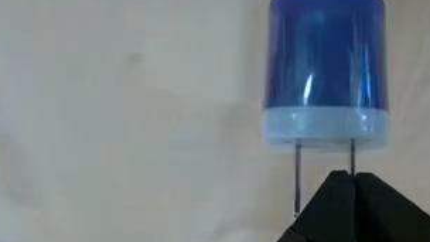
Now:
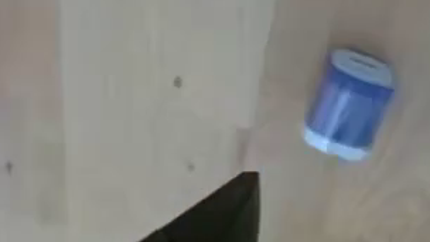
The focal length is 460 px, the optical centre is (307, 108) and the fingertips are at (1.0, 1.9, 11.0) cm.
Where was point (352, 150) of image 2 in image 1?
[365, 116]
